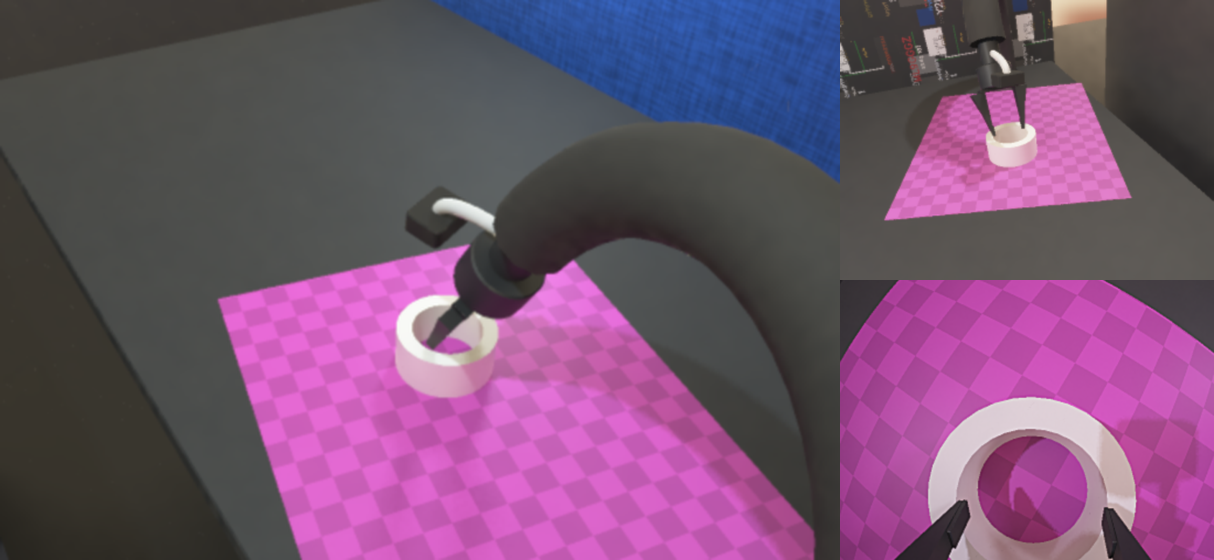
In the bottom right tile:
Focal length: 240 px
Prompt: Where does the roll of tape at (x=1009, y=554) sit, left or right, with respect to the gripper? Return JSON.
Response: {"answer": "left"}

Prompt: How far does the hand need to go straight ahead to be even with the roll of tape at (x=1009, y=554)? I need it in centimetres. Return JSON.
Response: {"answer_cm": 0.5}

